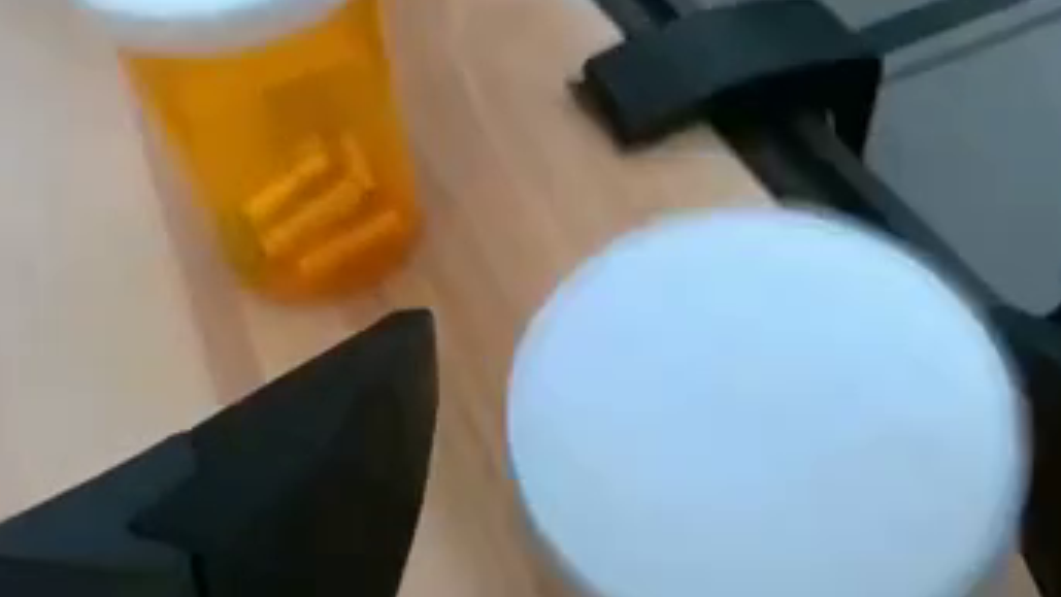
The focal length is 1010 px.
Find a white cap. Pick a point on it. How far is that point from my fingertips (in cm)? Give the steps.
Where the fingertips would meet: pixel (713, 359), depth: about 11.0 cm
White cap: pixel (768, 416), depth: about 8.2 cm
Forward = object depth - fingertip depth = 8.2 - 11.0 = -2.8 cm
Right of the fingertips: about 0.2 cm
Down from the fingertips: about 0.0 cm
Straight-line distance = sqrt(forward^2 + right^2 + down^2) = sqrt((-2.8)^2 + 0.2^2 + 0.0^2) = 2.8 cm
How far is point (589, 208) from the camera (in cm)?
18.8
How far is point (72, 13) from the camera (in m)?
0.235
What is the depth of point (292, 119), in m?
0.153
